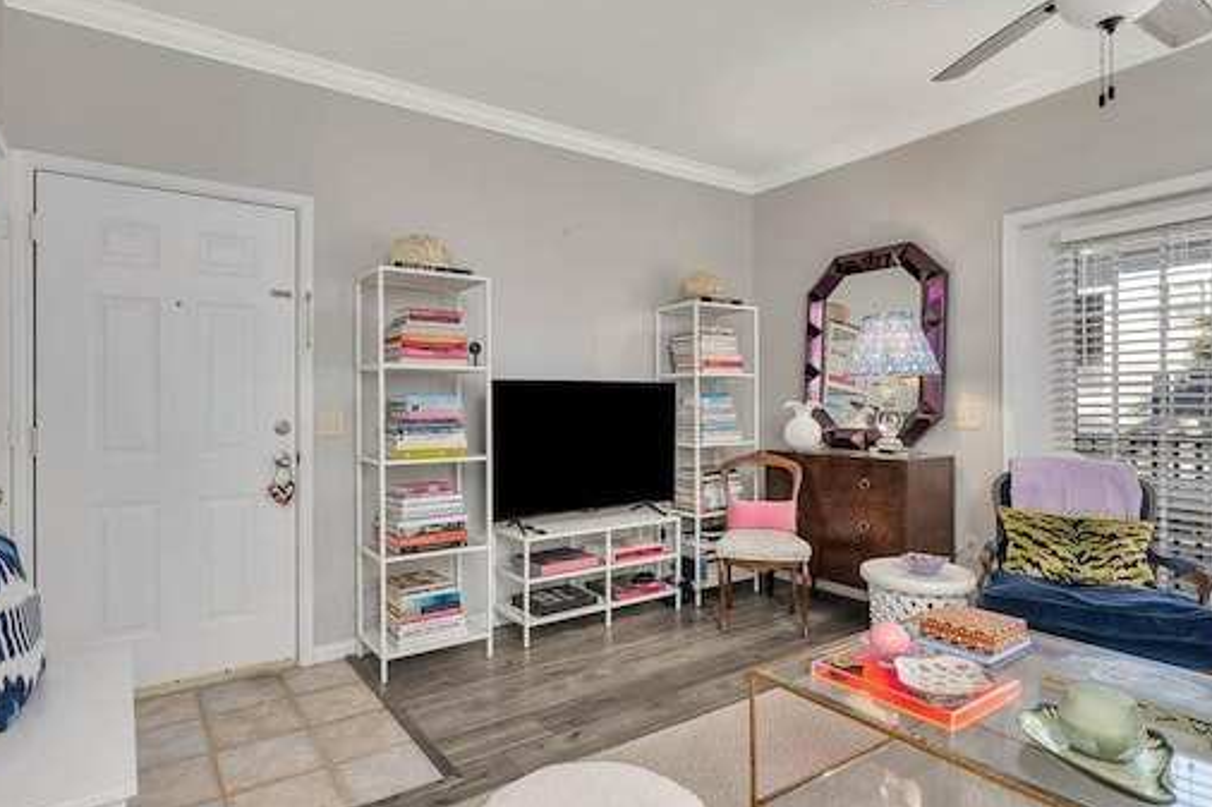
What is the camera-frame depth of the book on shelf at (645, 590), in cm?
378.3
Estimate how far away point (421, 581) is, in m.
3.104
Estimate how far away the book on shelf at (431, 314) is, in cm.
305.5
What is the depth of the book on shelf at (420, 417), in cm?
306.6
